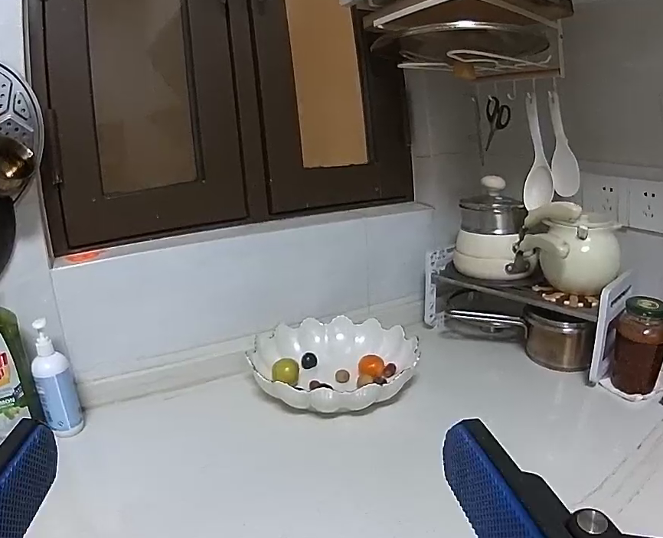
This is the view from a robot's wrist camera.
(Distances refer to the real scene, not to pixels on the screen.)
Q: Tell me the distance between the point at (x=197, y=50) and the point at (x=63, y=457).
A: Just about 72.2 centimetres.
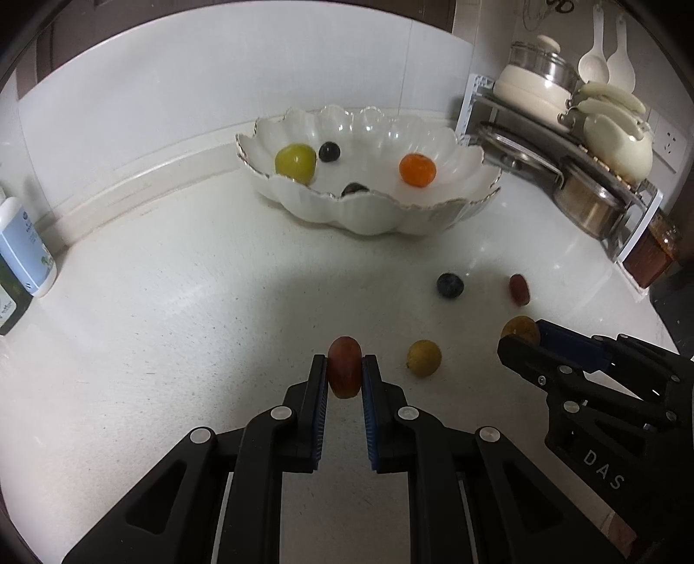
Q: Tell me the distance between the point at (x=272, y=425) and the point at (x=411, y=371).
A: Just about 10.8 centimetres.
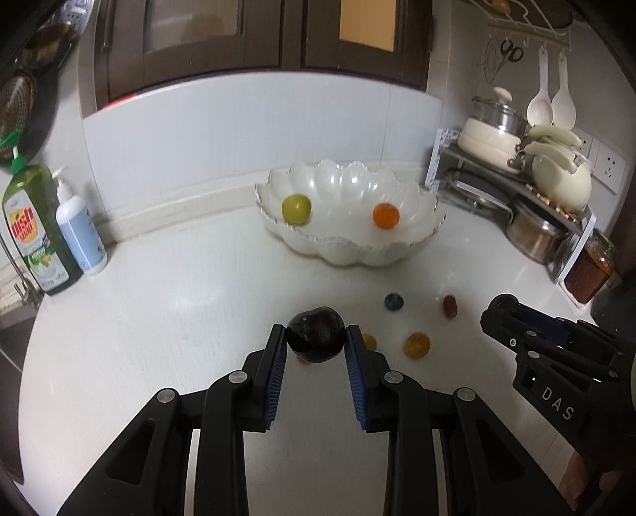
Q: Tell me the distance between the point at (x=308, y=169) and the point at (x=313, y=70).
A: Just about 22.2 centimetres.
